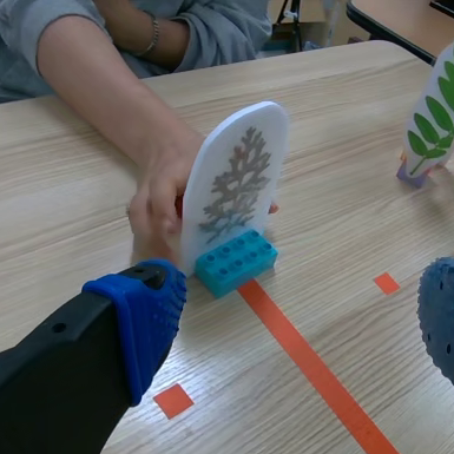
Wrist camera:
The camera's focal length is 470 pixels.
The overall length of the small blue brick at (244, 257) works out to 6.6 centimeters.
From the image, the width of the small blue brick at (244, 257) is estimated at 3.5 centimeters.
